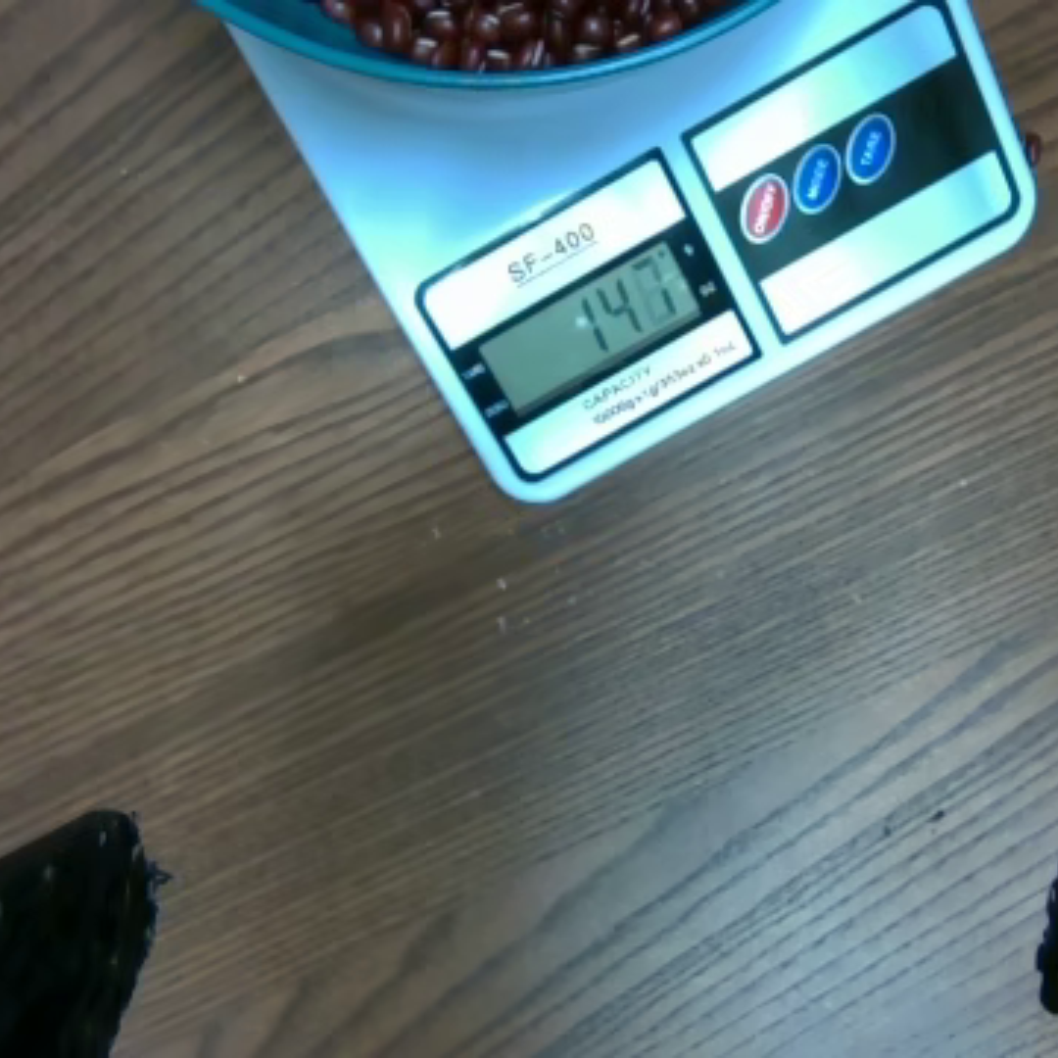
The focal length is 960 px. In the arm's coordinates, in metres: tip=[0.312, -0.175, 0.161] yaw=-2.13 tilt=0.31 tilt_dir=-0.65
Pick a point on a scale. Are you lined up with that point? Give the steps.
Scale: at (636, 233)
Where the gripper would land: (598, 565)
Gap right in the picture ≈ 0.008 m
Gap up in the picture ≈ 0.085 m
Picture right, in the arm's axes = (cos(yaw), sin(yaw)) = (cos(-2.13), sin(-2.13)) = (-0.531, -0.848)
Picture up, in the arm's axes = (-sin(yaw), cos(yaw)) = (0.848, -0.531)
Move = gap right × picture right + gap up × picture up = 0.008 × (-0.531, -0.848) + 0.085 × (0.848, -0.531) = (0.068, -0.052) m
New position = tip + move = (0.312, -0.175) + (0.068, -0.052) = (0.380, -0.227) m
Length of the move = √(0.068² + (-0.052)²) = 0.086 m
Lined up (within 0.02 m)? 0.086 ≥ 0.02, so no
